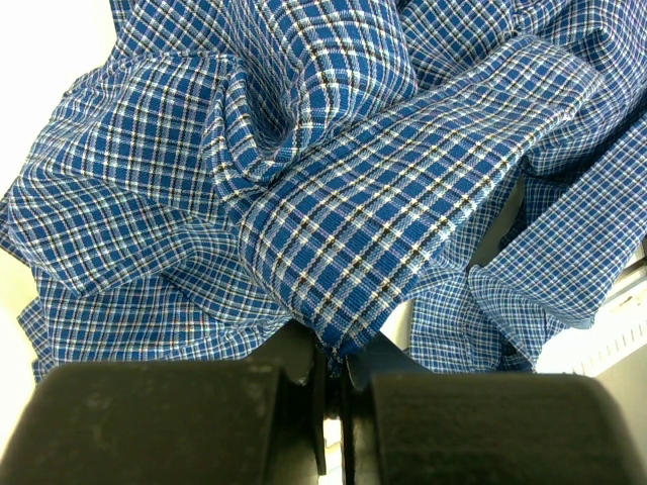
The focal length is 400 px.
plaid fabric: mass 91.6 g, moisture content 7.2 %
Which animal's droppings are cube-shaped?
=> the wombat
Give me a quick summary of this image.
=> A dark two-fingered gripper is pinching a crumpled blue plaid cloth, with a pale surface and a white object partly visible around it.
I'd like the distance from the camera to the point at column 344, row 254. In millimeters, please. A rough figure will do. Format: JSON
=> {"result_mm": 95}
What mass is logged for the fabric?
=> 91.6 g
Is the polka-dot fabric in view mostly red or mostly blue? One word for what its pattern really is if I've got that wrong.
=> plaid
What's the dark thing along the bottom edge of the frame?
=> the gripper's fingers
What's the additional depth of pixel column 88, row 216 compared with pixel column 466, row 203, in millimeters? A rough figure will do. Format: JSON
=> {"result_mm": 61}
